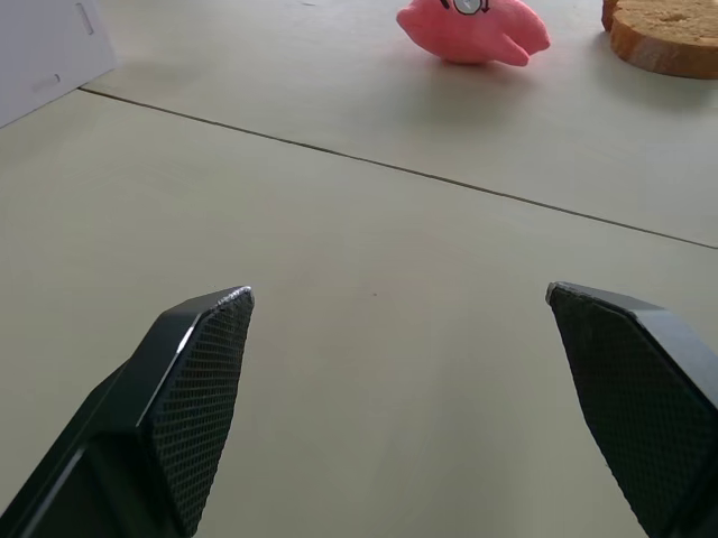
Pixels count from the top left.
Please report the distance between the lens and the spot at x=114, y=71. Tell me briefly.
The camera is 33 cm from the spot at x=114, y=71.
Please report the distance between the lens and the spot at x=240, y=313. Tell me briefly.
The camera is 9 cm from the spot at x=240, y=313.
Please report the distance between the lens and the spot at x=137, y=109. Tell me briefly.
The camera is 29 cm from the spot at x=137, y=109.
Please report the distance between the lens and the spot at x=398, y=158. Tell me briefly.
The camera is 24 cm from the spot at x=398, y=158.
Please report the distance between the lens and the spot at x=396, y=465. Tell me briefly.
The camera is 11 cm from the spot at x=396, y=465.
